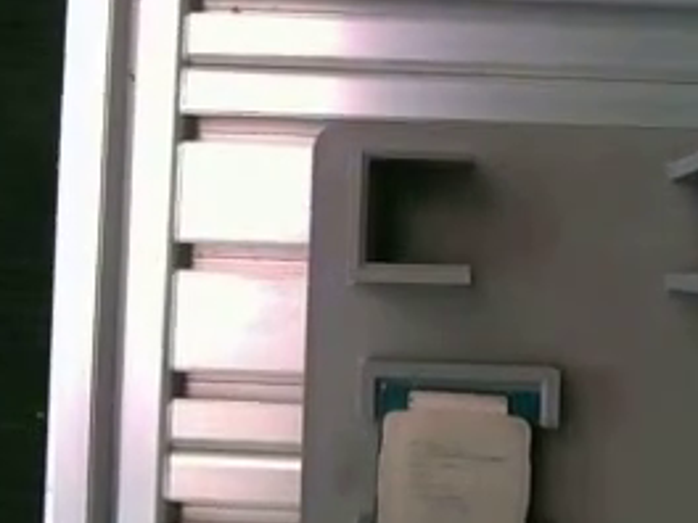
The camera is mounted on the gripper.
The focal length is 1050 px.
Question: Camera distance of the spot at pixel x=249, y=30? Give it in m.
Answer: The depth is 0.329m.

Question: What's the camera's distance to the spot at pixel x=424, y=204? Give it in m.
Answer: Around 0.318m.

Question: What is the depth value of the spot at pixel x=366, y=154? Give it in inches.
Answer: The spot at pixel x=366, y=154 sits about 11.1in away.

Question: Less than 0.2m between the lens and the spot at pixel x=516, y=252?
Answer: no

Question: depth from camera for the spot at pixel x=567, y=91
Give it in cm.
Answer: Approximately 32.1cm.

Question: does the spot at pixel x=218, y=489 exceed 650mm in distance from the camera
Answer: no

